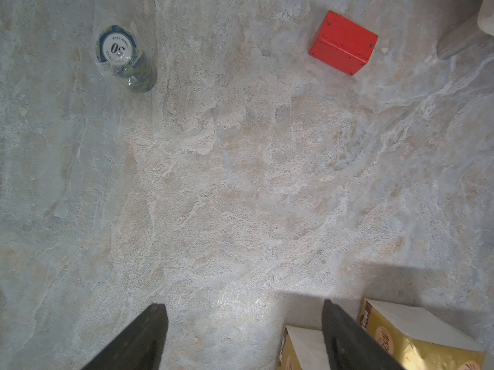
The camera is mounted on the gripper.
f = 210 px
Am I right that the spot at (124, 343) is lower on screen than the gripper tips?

yes

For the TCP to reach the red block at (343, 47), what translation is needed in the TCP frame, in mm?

right 98 mm, up 117 mm, forward 187 mm

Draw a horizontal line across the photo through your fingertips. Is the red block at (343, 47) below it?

no

